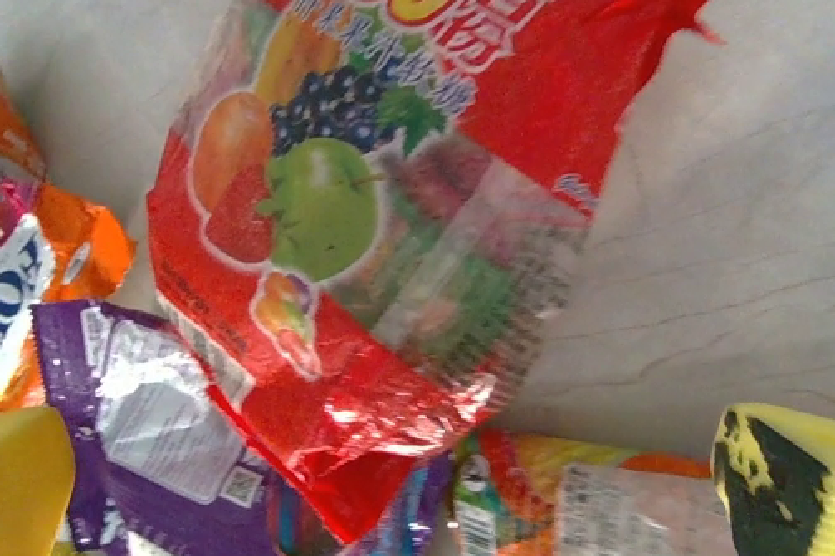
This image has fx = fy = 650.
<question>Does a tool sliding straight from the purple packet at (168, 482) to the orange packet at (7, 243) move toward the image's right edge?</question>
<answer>no</answer>
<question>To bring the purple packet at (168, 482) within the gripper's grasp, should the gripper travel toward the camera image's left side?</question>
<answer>yes</answer>
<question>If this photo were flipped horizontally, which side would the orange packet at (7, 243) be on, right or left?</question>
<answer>right</answer>
